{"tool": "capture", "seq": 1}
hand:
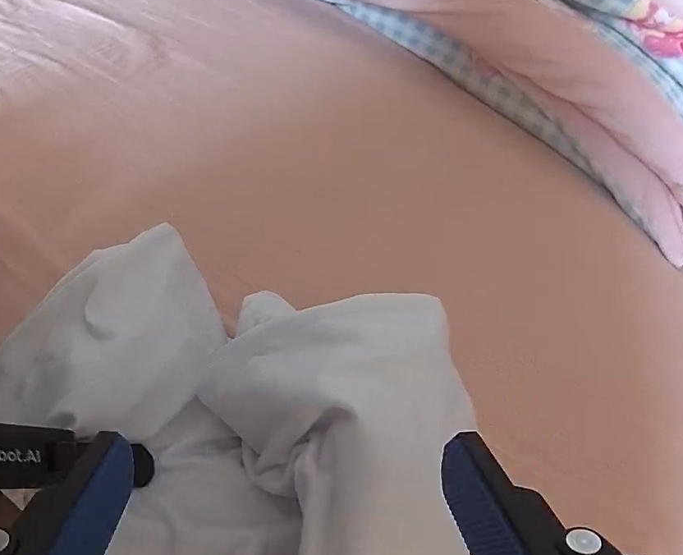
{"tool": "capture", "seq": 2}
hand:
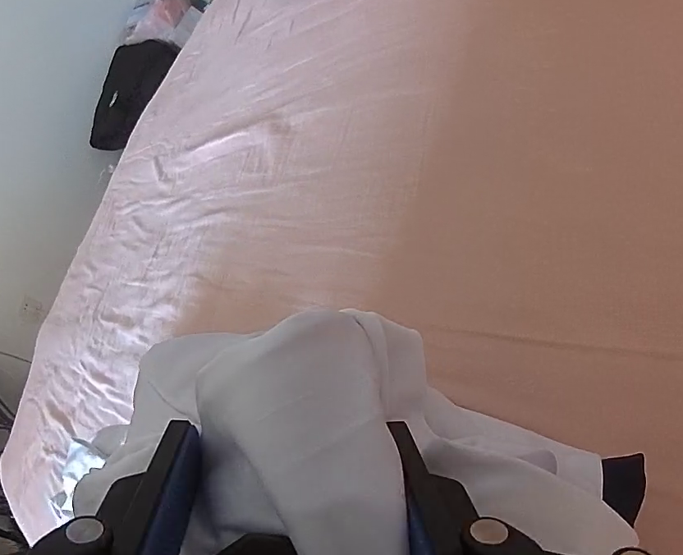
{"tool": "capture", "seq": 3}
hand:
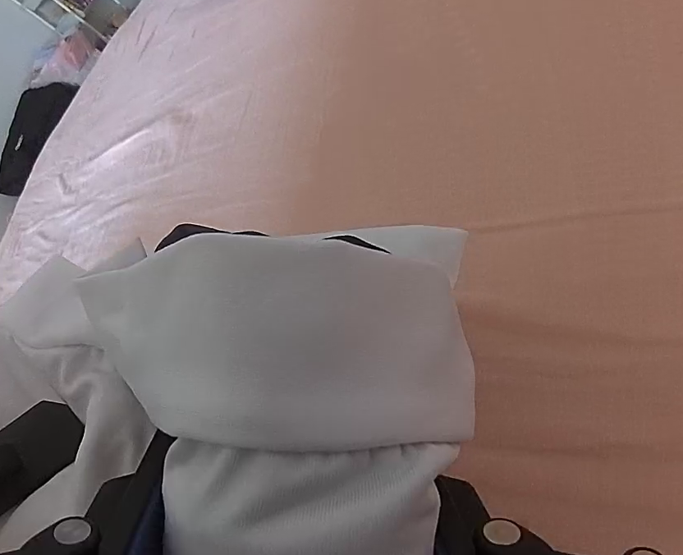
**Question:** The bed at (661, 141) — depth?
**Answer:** 19.9 centimeters.

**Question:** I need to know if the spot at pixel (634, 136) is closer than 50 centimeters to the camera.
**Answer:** Yes.

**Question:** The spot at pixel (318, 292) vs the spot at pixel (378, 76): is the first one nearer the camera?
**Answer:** Yes.

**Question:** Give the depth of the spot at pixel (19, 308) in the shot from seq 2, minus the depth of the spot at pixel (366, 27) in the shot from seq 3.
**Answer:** 132.9 centimeters.

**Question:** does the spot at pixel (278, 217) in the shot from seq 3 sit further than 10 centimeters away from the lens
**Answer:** Yes.

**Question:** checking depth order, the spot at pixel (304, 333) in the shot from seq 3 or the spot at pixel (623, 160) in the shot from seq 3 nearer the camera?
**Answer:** The spot at pixel (304, 333) in the shot from seq 3.

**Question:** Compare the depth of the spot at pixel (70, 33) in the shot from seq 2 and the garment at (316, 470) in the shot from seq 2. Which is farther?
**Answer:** The spot at pixel (70, 33) in the shot from seq 2.

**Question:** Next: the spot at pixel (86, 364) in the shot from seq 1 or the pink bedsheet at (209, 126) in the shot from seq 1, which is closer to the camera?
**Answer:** The spot at pixel (86, 364) in the shot from seq 1.

